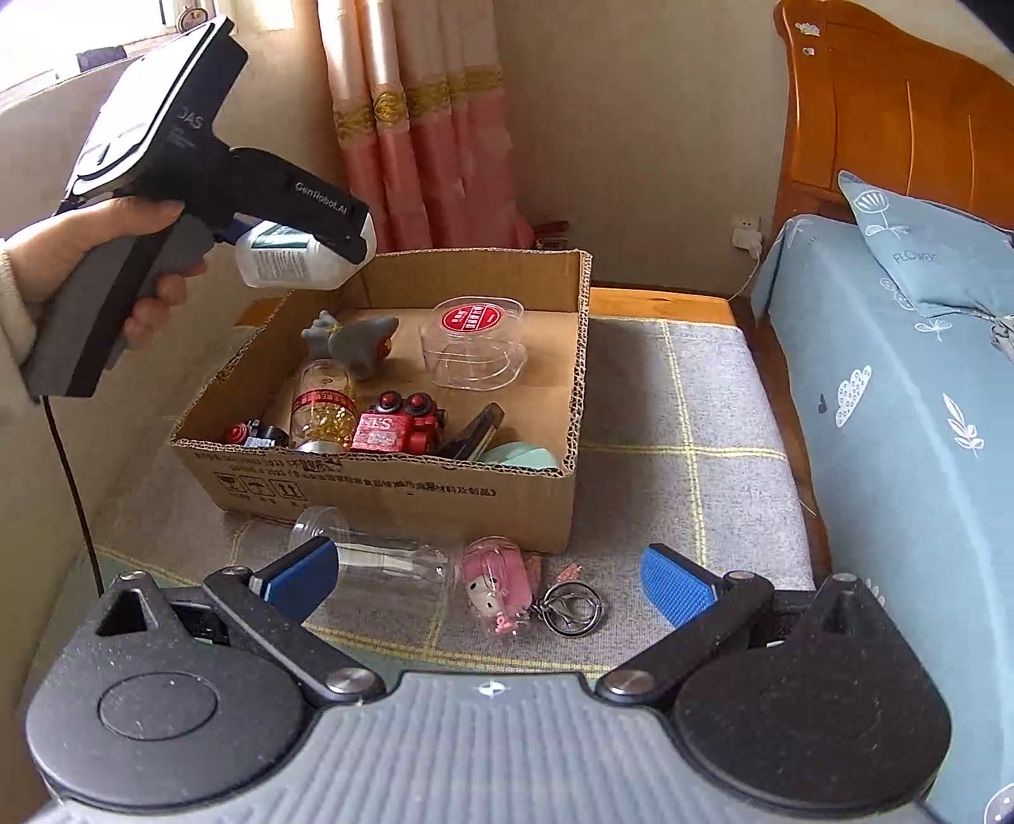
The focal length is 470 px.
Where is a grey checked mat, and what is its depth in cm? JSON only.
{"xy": [685, 406], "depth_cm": 34.4}
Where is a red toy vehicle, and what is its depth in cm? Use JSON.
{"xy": [400, 425], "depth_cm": 29.0}
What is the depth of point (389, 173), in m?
0.61
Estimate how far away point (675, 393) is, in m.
0.35
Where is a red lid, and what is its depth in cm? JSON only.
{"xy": [476, 343], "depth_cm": 33.2}
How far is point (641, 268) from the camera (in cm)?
133.1
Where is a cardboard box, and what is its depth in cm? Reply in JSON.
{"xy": [393, 489], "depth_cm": 24.0}
